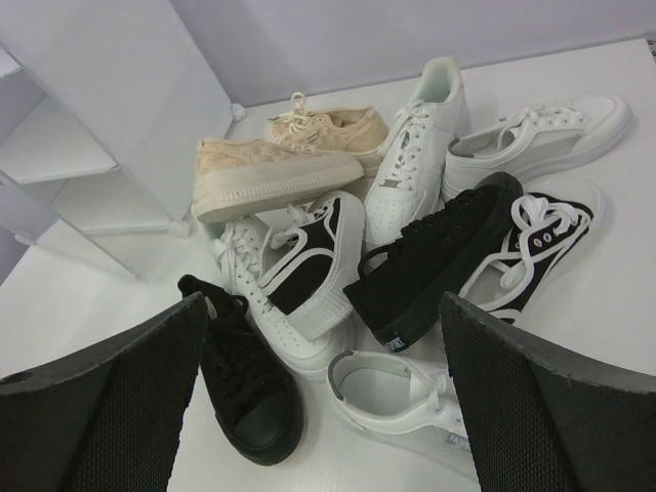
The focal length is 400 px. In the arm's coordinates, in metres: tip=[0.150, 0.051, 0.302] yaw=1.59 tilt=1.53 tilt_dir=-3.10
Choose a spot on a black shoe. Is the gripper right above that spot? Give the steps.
Black shoe: at (441, 248)
Spot straight below the gripper: (421, 438)
Offset right in the image ~ 0.047 m
Offset up in the image ~ 0.149 m
Image right, in the arm's axes = (cos(yaw), sin(yaw)) = (cos(1.59), sin(1.59)) = (-0.019, 1.000)
Image up, in the arm's axes = (-sin(yaw), cos(yaw)) = (-1.000, -0.019)
Move = offset right * image right + offset up * image up = 0.047 * (-0.019, 1.000) + 0.149 * (-1.000, -0.019) = (-0.150, 0.044) m
Target = tip + move = (0.150, 0.051) + (-0.150, 0.044) = (0.000, 0.095) m
Length of the move = sqrt((-0.150)**2 + 0.044**2) = 0.156 m
Lined up (within 0.02 m)? 0.156 >= 0.02, so no
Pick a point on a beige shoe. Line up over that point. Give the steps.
Beige shoe: at (244, 178)
Spot straight below the gripper: (421, 438)
Offset right in the image ~ -0.136 m
Offset up in the image ~ 0.248 m
Image right, in the arm's axes = (cos(yaw), sin(yaw)) = (cos(1.59), sin(1.59)) = (-0.019, 1.000)
Image up, in the arm's axes = (-sin(yaw), cos(yaw)) = (-1.000, -0.019)
Move = offset right * image right + offset up * image up = -0.136 * (-0.019, 1.000) + 0.248 * (-1.000, -0.019) = (-0.245, -0.141) m
Target = tip + move = (0.150, 0.051) + (-0.245, -0.141) = (-0.095, -0.090) m
Length of the move = sqrt((-0.245)**2 + (-0.141)**2) = 0.283 m
Lined up to begin with (within 0.02 m)? 0.283 >= 0.02, so no
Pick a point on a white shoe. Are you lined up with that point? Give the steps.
White shoe: at (540, 140)
Spot straight below the gripper: (421, 438)
Offset right in the image ~ 0.182 m
Offset up in the image ~ 0.299 m
Image right, in the arm's axes = (cos(yaw), sin(yaw)) = (cos(1.59), sin(1.59)) = (-0.019, 1.000)
Image up, in the arm's axes = (-sin(yaw), cos(yaw)) = (-1.000, -0.019)
Move = offset right * image right + offset up * image up = 0.182 * (-0.019, 1.000) + 0.299 * (-1.000, -0.019) = (-0.302, 0.176) m
Target = tip + move = (0.150, 0.051) + (-0.302, 0.176) = (-0.152, 0.227) m
Length of the move = sqrt((-0.302)**2 + 0.176**2) = 0.350 m
Lined up (within 0.02 m)? 0.350 >= 0.02, so no
